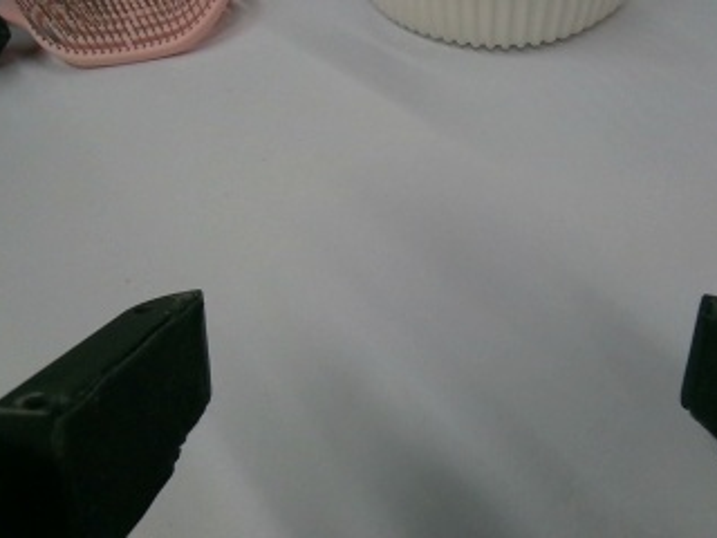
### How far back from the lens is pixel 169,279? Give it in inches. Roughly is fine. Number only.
7

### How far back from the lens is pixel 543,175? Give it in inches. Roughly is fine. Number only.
7

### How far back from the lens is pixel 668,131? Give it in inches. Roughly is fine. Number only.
7

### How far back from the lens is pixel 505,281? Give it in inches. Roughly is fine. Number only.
6

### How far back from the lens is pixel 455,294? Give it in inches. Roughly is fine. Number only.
6

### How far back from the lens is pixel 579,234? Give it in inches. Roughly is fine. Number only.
6

